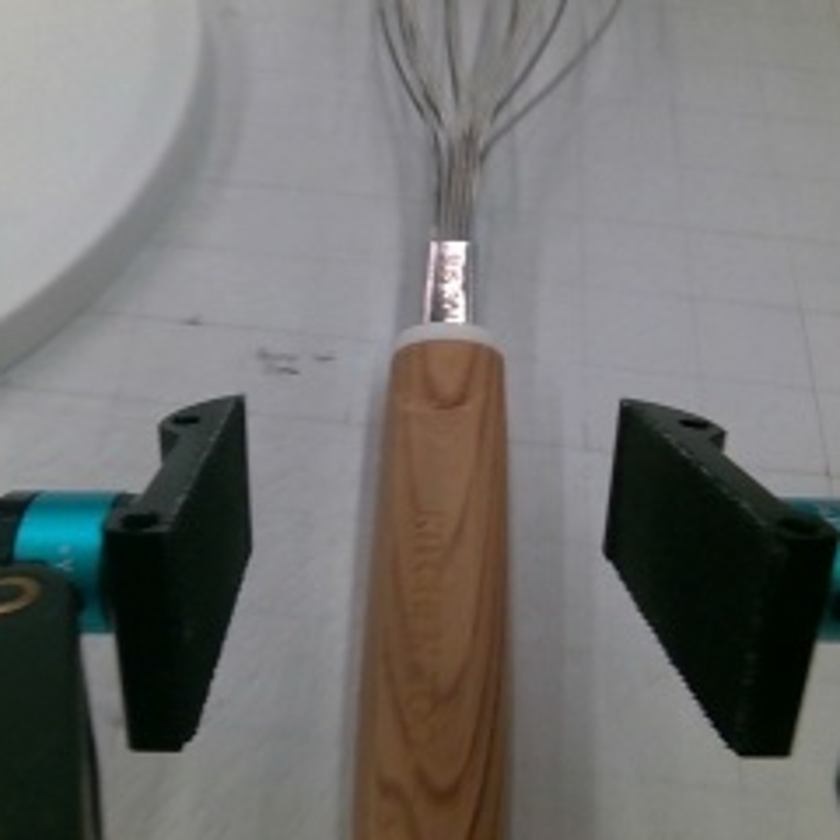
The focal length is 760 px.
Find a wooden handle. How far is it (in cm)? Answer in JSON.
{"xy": [435, 656], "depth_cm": 11.7}
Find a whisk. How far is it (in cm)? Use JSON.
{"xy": [467, 61], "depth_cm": 20.2}
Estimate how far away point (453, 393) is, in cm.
13.3
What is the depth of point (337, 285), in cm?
17.0
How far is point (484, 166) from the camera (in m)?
0.186
